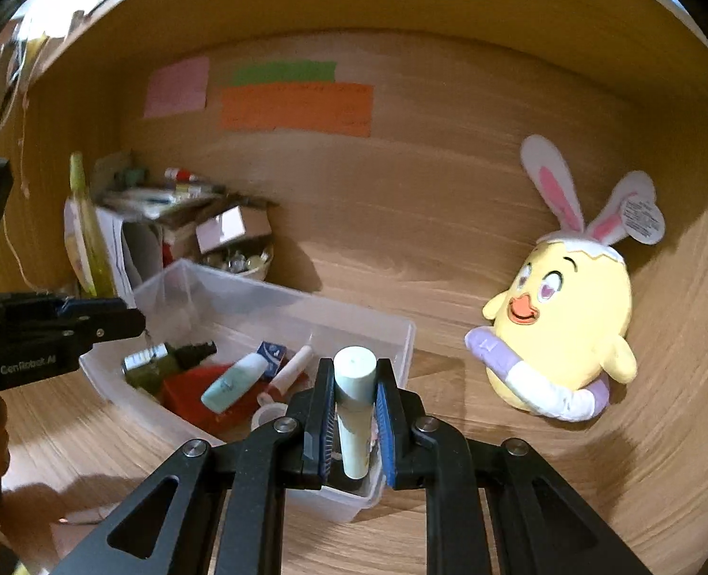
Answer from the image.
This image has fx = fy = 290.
What's the distance between pixel (528, 146) and pixel (243, 351)?
A. 77 centimetres
B. 327 centimetres
C. 37 centimetres
D. 159 centimetres
C. 37 centimetres

How far off is pixel (528, 146) from whoever took this picture?
A. 24 centimetres
B. 13 centimetres
A. 24 centimetres

I want the one farther from the camera, pixel (187, 299) or pixel (574, 390).
A. pixel (187, 299)
B. pixel (574, 390)
A. pixel (187, 299)

Who's farther from the camera here, pixel (245, 157) or pixel (337, 110)?
A. pixel (337, 110)
B. pixel (245, 157)
B. pixel (245, 157)

From where this photo was taken, how far away is pixel (413, 222)?
A. 62 centimetres
B. 33 centimetres
B. 33 centimetres

